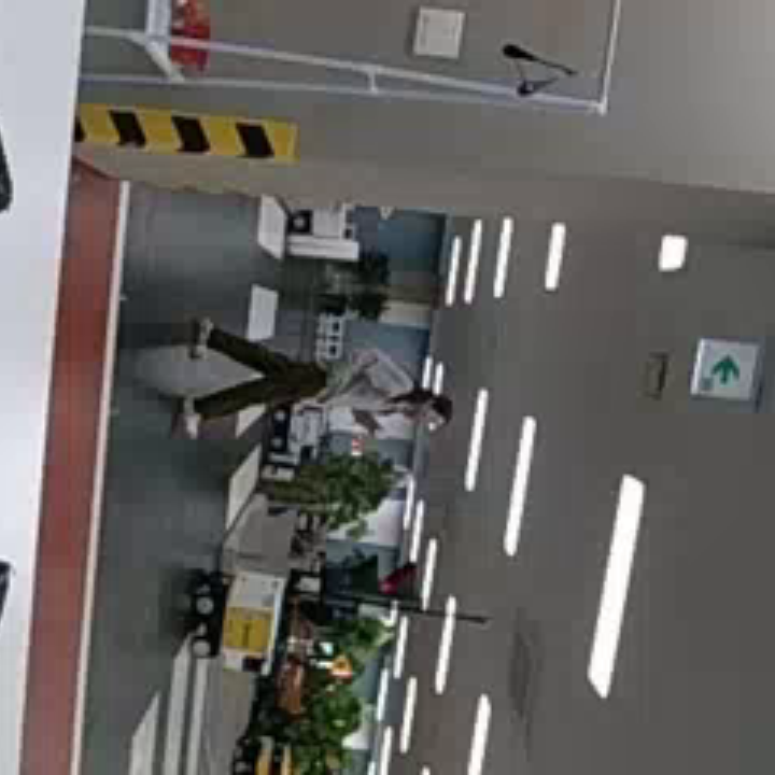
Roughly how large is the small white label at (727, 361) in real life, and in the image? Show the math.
Real span ≈ 24.5 cm
Edge pixels: (722, 399), (730, 339)
Apparent span = √((730 - 722)² + (399 - 339)²) = 61 px
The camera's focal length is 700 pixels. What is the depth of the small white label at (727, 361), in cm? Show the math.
Depth = focal length · real span / apparent span = 700 · 24.5 / 61 = 281.1 cm
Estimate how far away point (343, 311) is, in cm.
1364.0
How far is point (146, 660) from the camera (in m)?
4.404
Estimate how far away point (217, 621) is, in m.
5.681
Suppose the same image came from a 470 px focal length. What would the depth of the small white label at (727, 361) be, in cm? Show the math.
Depth = focal length · real span / apparent span = 470 · 24.5 / 61 = 188.8 cm
